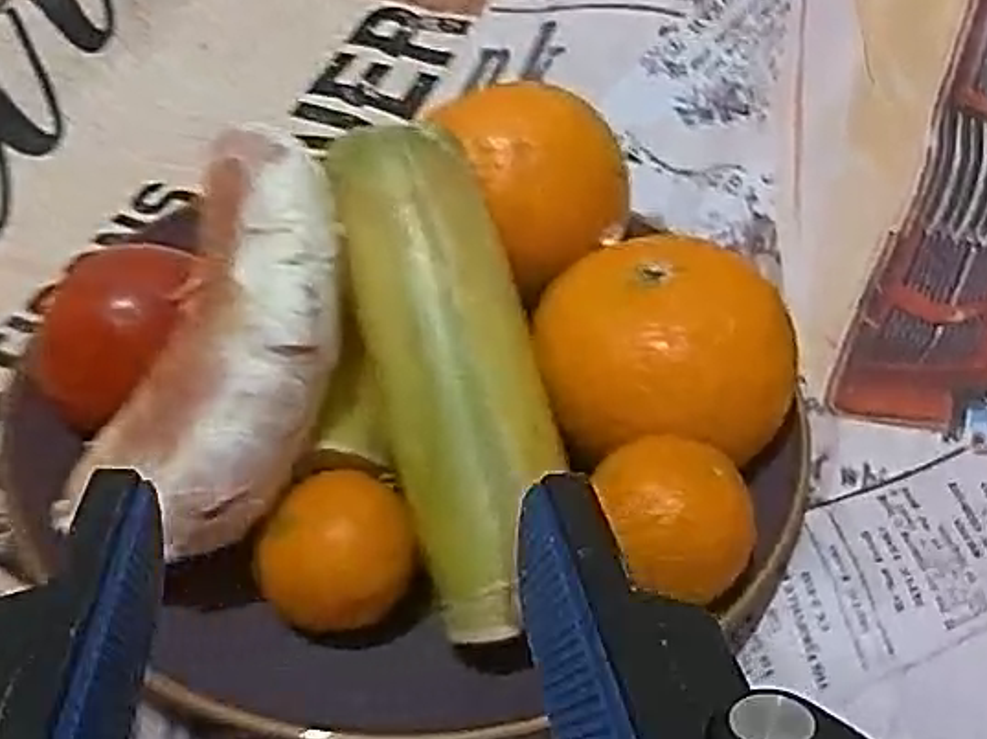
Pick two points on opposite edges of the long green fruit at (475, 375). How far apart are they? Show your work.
Real size: about 3.3 cm
Endpoints: (378, 404), (533, 358)
Size in pixels = sqrt((533 - 378)^2 + (404 - 358)^2) = 162 px
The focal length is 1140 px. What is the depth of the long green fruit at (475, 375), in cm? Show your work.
Depth = focal length * real size / size in pixels = 1140 * 3.3 / 162 = 23.2 cm
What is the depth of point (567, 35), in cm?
39.7
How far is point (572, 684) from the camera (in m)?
0.094
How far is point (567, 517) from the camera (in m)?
0.110
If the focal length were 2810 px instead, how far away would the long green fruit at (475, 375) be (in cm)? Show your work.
Depth = focal length * real size / size in pixels = 2810 * 3.3 / 162 = 57.2 cm
